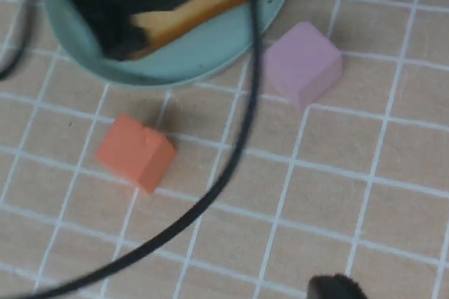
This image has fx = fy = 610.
> If you subtract the horizontal image position of the pink cube near (301,58) from that of the orange-red cube near (137,151), measured from the left edge, is the result positive?
no
> Would choosing the orange-red cube near (137,151) be an error if the request was for whichever of the orange-red cube near (137,151) and the pink cube near (301,58) is further right in the image?
yes
